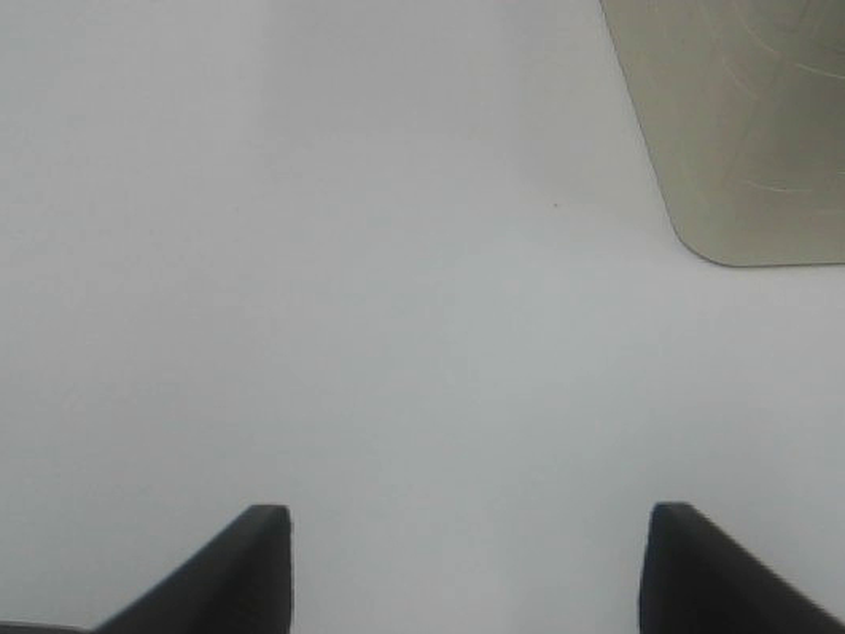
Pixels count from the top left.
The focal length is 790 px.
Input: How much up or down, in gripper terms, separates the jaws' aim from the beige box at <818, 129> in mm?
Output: 39 up
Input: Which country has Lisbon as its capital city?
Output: Portugal
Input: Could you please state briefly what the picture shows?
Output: The picture shows a largely bare, light grey surface with part of a beige, round-cornered object at the upper right and two dark gripper fingers at the bottom.
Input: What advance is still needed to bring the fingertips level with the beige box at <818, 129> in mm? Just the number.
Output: 252
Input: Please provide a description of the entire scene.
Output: The photo shows a plain, pale grey surface that is mostly empty. A beige object with a smooth, rounded corner is partly visible at the upper right. Two dark gripper fingers extend into view from the bottom edge.
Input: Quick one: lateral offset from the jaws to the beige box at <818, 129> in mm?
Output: 156 to the right
